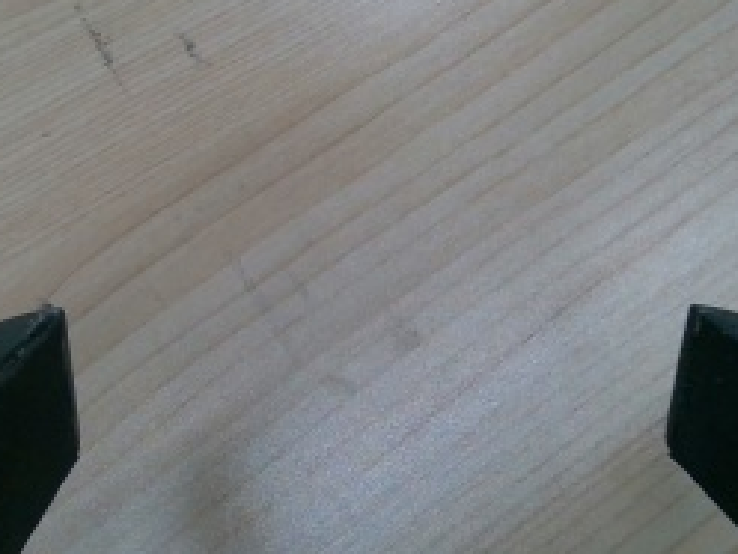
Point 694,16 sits 17 cm from the camera.
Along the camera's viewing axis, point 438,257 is 14 cm out.
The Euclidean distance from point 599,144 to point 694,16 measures 4 cm.
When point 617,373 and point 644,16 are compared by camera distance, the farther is point 644,16.
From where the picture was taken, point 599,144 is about 15 cm away.
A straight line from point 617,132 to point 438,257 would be 5 cm long.
